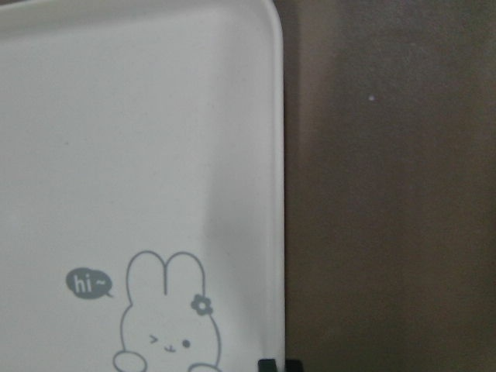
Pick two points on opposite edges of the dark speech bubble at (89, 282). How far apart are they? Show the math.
Physical size ≈ 1.6 cm
Edge pixels: (89, 269), (89, 298)
Size in the image = 298 - 269 = 29 px
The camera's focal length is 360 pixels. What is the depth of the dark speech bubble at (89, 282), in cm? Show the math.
Depth = focal length * physical size / size in the image = 360 * 1.6 / 29 = 19.9 cm
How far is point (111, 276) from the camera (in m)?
0.188
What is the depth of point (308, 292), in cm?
16.8
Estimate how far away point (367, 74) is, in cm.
15.9
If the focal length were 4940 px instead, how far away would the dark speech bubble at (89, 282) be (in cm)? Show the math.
Depth = focal length * physical size / size in the image = 4940 * 1.6 / 29 = 272.6 cm
